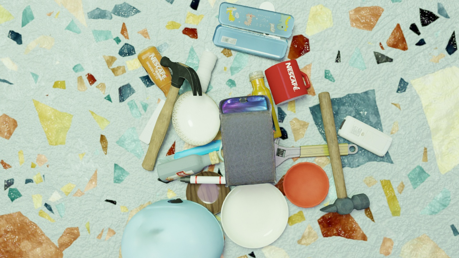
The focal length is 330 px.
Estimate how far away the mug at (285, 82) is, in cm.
88.0
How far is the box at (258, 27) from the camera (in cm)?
89.7
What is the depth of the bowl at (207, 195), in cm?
90.1
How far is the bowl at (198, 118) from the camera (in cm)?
88.2
